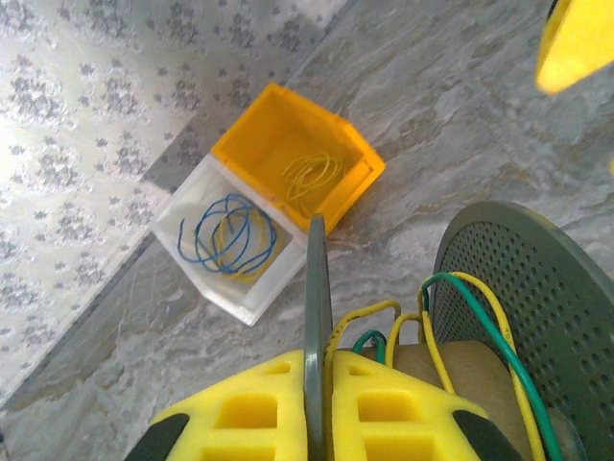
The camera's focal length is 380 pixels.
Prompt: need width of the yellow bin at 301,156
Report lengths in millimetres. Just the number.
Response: 122

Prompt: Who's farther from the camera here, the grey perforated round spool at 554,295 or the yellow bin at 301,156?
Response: yellow bin

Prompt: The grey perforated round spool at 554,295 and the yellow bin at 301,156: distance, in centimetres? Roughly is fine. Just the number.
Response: 44

